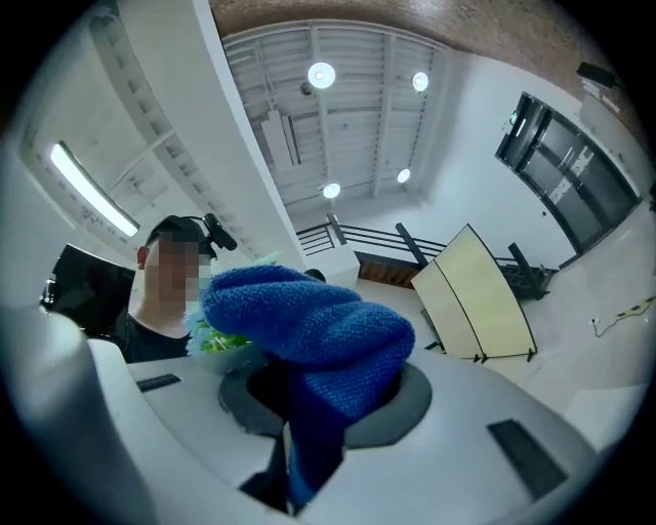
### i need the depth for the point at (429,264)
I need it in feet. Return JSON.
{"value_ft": 8.0}

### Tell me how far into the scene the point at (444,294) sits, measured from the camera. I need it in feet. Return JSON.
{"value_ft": 7.3}

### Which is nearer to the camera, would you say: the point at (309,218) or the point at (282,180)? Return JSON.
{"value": "point at (282,180)"}

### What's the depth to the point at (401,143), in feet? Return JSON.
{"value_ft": 14.6}

